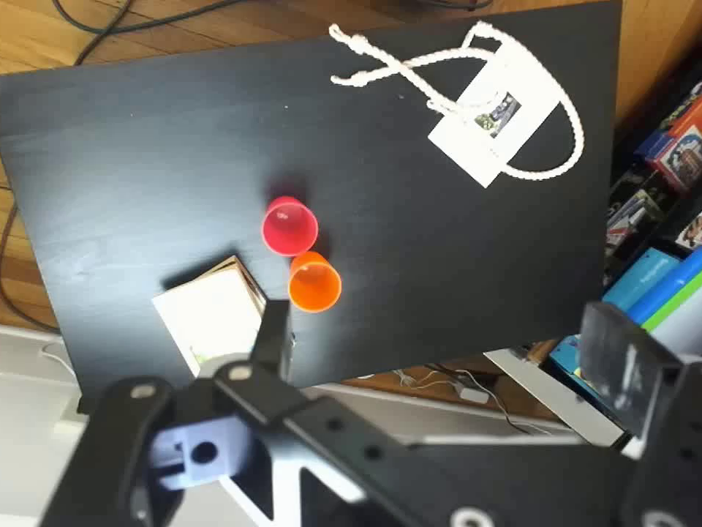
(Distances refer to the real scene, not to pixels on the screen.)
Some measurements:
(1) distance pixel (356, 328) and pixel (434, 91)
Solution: around 39 centimetres
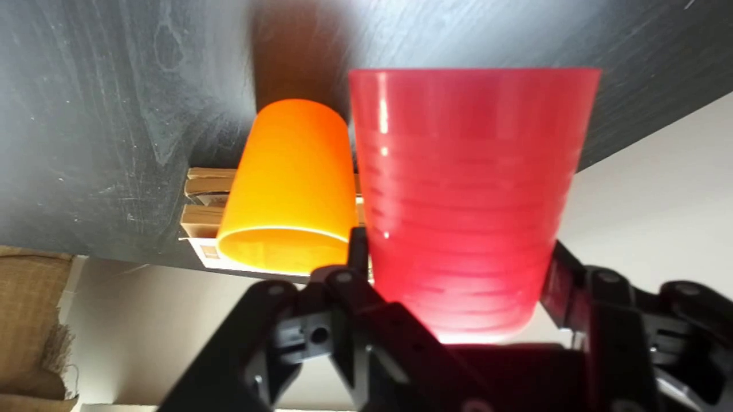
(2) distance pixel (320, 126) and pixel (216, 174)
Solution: around 12 centimetres
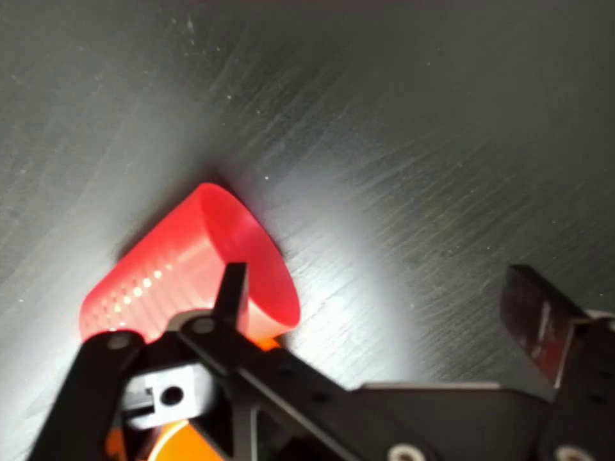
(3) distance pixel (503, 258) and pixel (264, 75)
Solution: around 17 centimetres
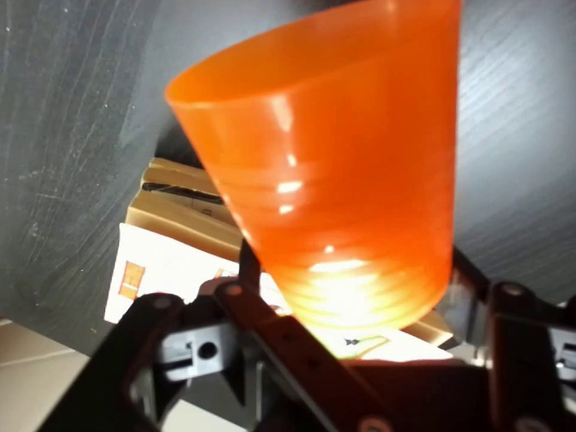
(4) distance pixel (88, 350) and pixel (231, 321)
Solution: around 38 centimetres
